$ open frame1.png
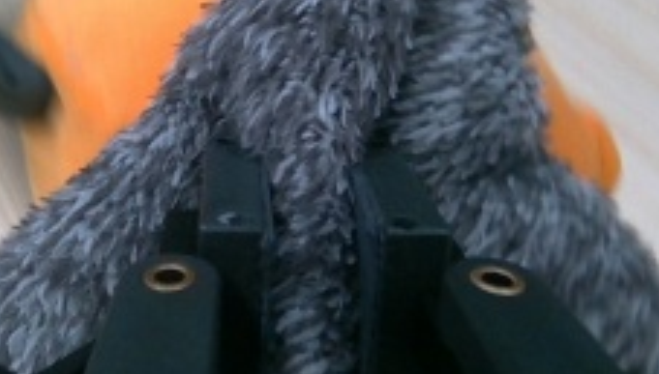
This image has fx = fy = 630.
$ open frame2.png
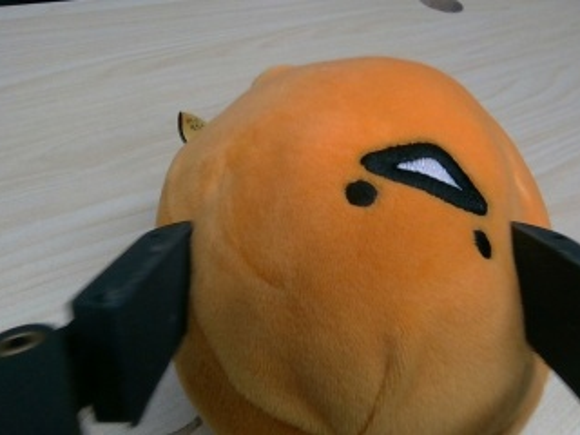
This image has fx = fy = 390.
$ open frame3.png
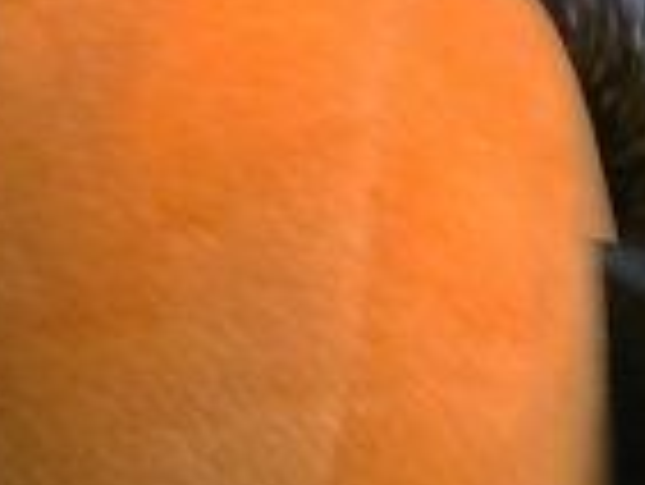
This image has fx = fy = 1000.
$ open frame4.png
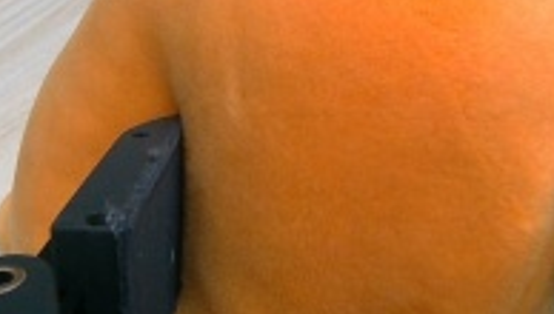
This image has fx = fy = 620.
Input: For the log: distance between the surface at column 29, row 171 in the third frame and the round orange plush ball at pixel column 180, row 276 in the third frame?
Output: 1.3 centimeters
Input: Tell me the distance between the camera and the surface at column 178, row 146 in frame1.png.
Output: 9.1 centimeters
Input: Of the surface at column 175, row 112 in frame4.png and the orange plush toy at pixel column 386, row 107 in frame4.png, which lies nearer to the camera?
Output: the orange plush toy at pixel column 386, row 107 in frame4.png
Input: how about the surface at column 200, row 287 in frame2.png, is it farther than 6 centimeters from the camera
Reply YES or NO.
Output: YES
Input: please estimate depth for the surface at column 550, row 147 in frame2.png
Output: 26.4 centimeters
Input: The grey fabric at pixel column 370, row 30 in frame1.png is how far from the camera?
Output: 9.1 centimeters
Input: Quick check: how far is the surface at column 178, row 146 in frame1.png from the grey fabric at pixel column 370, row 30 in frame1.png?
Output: 3.2 centimeters
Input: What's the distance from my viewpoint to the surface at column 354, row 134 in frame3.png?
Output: 7.3 centimeters
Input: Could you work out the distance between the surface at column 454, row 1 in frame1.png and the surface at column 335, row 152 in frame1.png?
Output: 3.3 centimeters
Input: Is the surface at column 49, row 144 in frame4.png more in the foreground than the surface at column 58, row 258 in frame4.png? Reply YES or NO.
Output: NO
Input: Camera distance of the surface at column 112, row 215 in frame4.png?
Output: 6.8 centimeters
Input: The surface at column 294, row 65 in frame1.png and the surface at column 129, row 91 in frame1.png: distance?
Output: 4.3 centimeters
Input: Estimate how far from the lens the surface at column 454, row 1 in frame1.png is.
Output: 10.0 centimeters
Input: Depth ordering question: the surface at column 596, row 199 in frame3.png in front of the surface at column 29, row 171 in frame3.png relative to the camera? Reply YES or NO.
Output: NO
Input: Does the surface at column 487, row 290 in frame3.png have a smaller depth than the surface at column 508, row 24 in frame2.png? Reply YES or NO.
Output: YES
